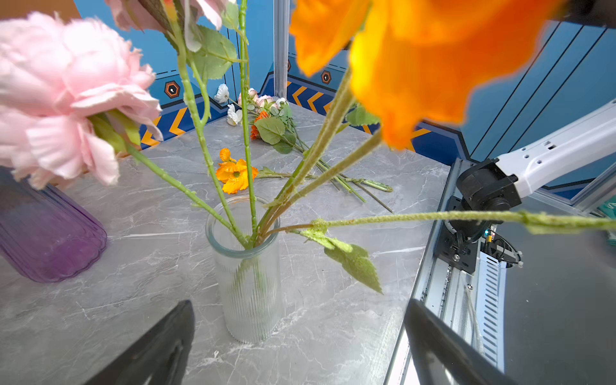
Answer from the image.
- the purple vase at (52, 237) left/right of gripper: Left
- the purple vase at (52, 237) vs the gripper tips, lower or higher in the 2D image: Higher
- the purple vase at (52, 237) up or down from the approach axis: Down
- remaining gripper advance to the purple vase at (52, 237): 192 millimeters
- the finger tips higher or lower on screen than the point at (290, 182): Lower
